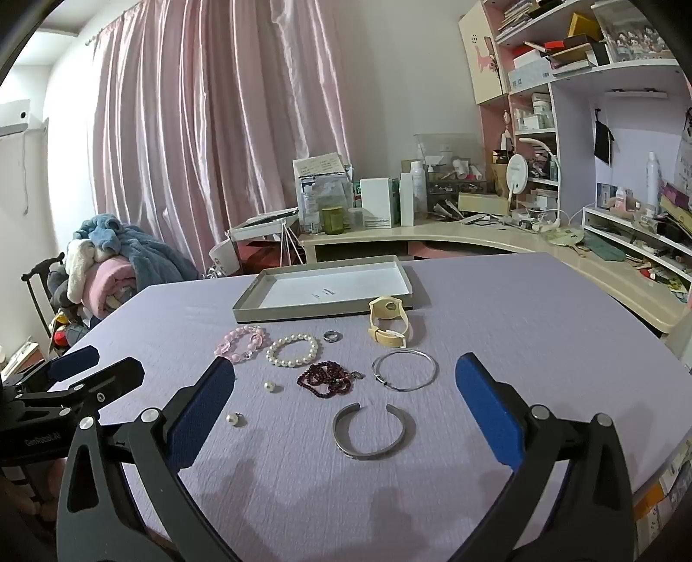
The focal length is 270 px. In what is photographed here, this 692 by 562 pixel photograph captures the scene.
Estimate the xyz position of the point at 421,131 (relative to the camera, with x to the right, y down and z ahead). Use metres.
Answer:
(0.372, -0.724, 1.114)

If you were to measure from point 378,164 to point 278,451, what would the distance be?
1.239 m

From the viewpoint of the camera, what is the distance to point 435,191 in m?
1.079

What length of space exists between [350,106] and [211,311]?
3.447 feet

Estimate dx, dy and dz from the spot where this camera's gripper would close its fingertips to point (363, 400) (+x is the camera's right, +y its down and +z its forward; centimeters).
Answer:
(1.7, 8.7, 12.6)

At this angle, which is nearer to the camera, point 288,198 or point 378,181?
point 378,181

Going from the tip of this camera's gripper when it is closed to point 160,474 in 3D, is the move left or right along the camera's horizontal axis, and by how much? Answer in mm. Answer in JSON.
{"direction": "left", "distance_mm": 47}

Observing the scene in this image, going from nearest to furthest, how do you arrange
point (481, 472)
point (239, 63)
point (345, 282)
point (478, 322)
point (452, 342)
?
point (481, 472) → point (452, 342) → point (478, 322) → point (345, 282) → point (239, 63)

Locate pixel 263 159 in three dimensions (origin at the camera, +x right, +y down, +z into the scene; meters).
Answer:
(-0.376, -0.555, 1.096)

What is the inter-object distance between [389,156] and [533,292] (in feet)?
3.283

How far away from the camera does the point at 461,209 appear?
1.000 m

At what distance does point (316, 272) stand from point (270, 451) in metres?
0.419

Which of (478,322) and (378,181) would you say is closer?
(478,322)

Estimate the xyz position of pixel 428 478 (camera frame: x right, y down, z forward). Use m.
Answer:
(0.067, 0.158, 0.162)

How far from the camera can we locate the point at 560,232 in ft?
2.216

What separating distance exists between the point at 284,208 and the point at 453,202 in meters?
0.771

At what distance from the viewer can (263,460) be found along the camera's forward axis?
7.62 inches

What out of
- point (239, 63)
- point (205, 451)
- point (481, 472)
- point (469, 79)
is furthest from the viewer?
point (469, 79)

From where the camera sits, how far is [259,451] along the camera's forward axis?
0.203 metres

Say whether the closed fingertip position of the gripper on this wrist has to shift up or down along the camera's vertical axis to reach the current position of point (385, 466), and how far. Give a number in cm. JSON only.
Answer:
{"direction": "down", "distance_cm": 11.7}

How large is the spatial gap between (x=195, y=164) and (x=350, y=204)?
82.0 cm

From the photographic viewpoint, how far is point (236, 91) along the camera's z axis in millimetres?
994

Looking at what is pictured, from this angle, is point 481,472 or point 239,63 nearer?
point 481,472

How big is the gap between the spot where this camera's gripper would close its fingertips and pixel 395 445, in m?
0.134

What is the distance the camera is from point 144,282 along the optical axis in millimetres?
919

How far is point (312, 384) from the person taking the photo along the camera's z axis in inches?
11.15

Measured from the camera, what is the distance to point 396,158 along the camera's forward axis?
1.175 m
